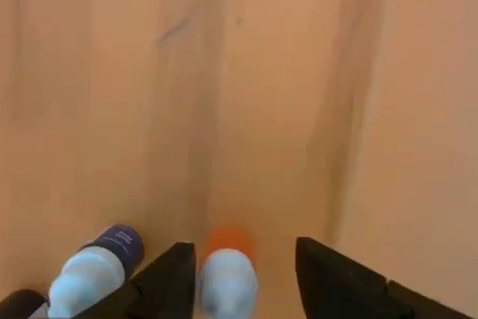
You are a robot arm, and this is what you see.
1. Suppose the white purple-capped bottle at (95, 268) stays put and the small white orange-tipped dropper bottle at (228, 280) gets nudged away from it. Seen from the camera, does the small white orange-tipped dropper bottle at (228, 280) slide right or left?
right
2. Which side of the small white orange-tipped dropper bottle at (228, 280) is the inner side, facing the white purple-capped bottle at (95, 268), in the image, right or left?
left
